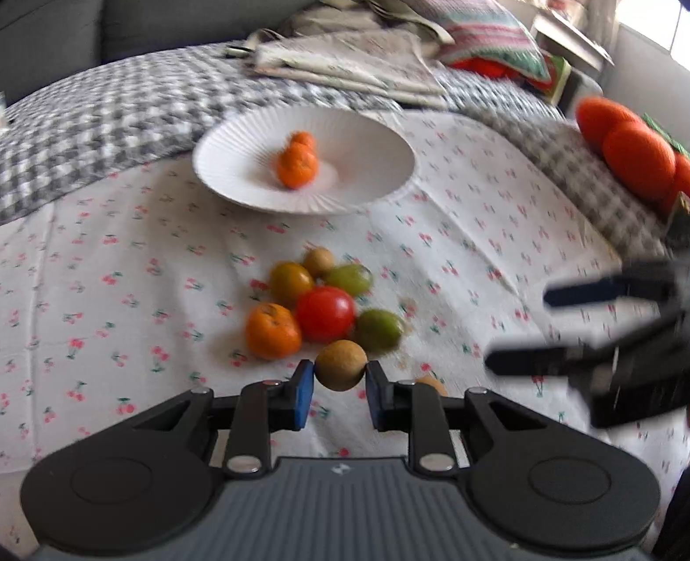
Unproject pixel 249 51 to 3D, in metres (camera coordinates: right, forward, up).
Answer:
(-0.177, 0.488, 0.435)

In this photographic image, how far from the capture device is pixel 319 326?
0.655 feet

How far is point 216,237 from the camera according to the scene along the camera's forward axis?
25.7cm

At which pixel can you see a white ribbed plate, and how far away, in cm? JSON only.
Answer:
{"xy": [230, 171], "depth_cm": 28.4}

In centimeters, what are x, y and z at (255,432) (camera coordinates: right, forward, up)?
(-2.2, 7.1, -3.7)

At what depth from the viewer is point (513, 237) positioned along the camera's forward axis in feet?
1.032

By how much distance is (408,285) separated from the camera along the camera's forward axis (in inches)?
10.05

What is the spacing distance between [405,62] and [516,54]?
32.0 cm

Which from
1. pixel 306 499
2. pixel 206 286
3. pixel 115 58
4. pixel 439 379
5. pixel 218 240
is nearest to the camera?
pixel 306 499

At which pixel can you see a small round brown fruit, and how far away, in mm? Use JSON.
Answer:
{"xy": [341, 365], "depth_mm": 141}

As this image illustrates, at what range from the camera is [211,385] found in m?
0.182

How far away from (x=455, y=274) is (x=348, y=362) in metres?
0.163

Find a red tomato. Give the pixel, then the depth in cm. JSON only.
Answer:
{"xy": [326, 314], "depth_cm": 20.1}

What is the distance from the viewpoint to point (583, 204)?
0.351 m

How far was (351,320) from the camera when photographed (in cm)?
21.0

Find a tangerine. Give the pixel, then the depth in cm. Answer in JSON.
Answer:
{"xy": [273, 332], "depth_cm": 18.9}

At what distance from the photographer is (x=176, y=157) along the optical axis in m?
0.325

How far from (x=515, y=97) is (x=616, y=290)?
2.177ft

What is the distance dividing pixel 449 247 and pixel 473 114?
0.320 meters

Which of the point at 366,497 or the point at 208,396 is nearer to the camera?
the point at 366,497

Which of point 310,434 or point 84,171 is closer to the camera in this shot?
point 310,434
